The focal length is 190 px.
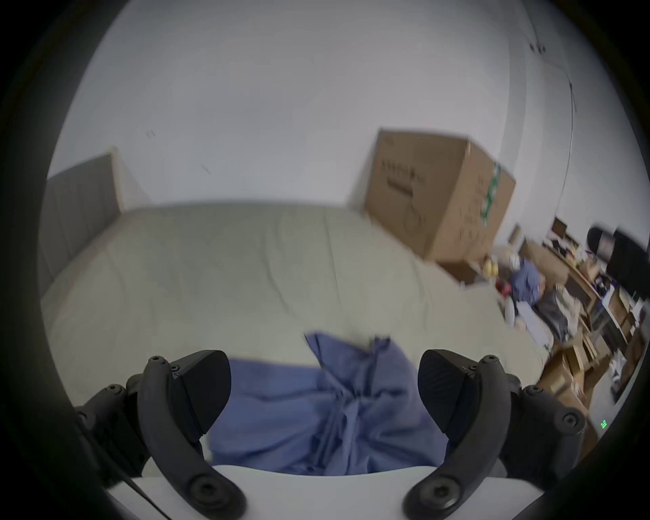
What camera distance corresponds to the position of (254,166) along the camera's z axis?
2.849ft

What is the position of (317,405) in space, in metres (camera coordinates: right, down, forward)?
(-0.012, 0.221, 0.239)

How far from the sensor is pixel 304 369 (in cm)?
29.1

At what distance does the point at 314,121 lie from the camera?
818 mm

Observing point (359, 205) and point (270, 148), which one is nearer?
point (270, 148)

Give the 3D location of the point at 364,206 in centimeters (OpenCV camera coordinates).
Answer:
(24.4, -34.4, 117.0)

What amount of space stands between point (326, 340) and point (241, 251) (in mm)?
371

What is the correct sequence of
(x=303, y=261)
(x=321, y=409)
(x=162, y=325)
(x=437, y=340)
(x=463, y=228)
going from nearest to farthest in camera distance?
(x=321, y=409) < (x=162, y=325) < (x=437, y=340) < (x=303, y=261) < (x=463, y=228)

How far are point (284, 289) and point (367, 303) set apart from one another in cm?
20.5

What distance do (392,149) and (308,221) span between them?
1.901 feet

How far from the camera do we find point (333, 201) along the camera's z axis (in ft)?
3.652

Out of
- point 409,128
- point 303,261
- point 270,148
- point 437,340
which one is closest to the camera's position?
point 437,340

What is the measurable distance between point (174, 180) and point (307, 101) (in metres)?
0.803

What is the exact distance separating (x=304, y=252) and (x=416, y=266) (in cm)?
41.2

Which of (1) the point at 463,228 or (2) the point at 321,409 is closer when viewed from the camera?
(2) the point at 321,409

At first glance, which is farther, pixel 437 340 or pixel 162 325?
pixel 437 340

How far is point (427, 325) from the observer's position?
1.379ft

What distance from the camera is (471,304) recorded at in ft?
1.703

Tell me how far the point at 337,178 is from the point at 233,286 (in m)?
0.868

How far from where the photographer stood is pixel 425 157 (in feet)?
2.131

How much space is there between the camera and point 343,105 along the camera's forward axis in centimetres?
79.7

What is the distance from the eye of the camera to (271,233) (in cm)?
66.7

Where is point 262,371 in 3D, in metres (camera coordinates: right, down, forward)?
(-0.104, 0.182, 0.271)
